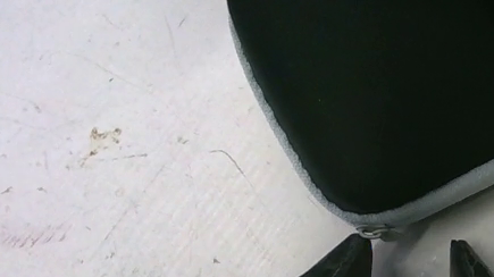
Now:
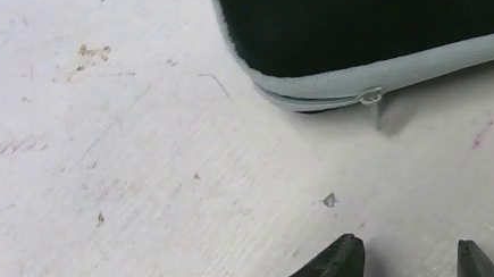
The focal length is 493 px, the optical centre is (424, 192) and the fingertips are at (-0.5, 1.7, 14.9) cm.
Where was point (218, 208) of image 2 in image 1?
out of view
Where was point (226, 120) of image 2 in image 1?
[241, 199]
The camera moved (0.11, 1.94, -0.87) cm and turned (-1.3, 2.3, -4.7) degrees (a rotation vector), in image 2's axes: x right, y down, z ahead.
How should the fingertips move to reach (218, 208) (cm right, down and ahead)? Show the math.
In image 1: out of view, so can't triangulate
Depth by eye ~ 17.2 cm
Right of the camera = (x - centre x) * depth / focal length = (218 - 424) * 17.2 / 493 = -7.2 cm
Down from the camera = (y - centre y) * depth / focal length = (208 - 192) * 17.2 / 493 = 0.6 cm
From the fingertips = (right, down, depth) - fingertips = (-7.2, 0.6, 17.2) - (-0.5, 1.7, 14.9) = (-6.7, -1.1, 2.3) cm
Would the fingertips close on that exact spot? no
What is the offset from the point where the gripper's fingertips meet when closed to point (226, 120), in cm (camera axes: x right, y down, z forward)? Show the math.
In image 1: (241, 199)
Lens distortion: small
Corrected for the turn = (241, 199) rotated by (1.3, -2.3, 4.7) degrees = (219, 172)
Parallax in y = 172 - 120 = 52 px
Pixels from centre = 172 - 192 = -20 px
Depth = (focal length * move down - pixels from centre * move ahead) / parallax = (493 * 1.94 - (-20) * (-0.87)) / 52 = (956.42 - 17.4) / 52 = 939.02 / 52 = 18.1 cm
Right of the camera = (x - centre x) * depth / focal length = (226 - 424) * 18.1 / 493 = -7.3 cm
Down from the camera = (y - centre y) * depth / focal length = (120 - 192) * 18.1 / 493 = -2.6 cm
From the fingertips = (right, down, depth) - fingertips = (-7.3, -2.6, 18.1) - (-0.5, 1.7, 14.9) = (-6.8, -4.3, 3.2) cm
Would the fingertips close on that exact spot? no
